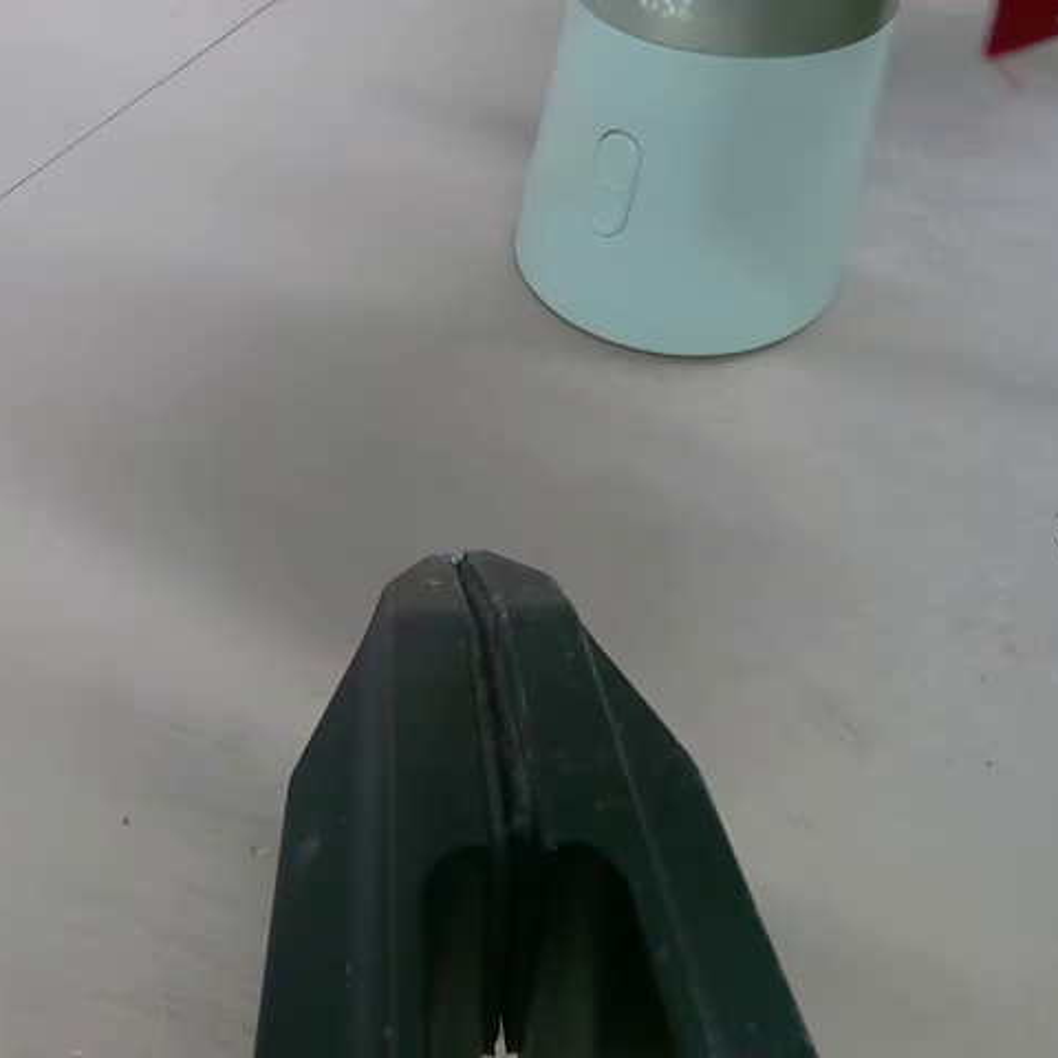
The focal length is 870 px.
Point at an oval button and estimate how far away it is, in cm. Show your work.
Position in the image: (620, 159)
Opposite edges: (603, 234), (623, 134)
Apparent size = sqrt((623 - 603)^2 + (234 - 134)^2) = 102 px
Physical size: about 2.0 cm
Depth = focal length * physical size / apparent size = 870 * 2.0 / 102 = 17.1 cm
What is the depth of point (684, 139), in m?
0.170
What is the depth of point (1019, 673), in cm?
14.8
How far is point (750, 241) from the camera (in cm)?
18.3
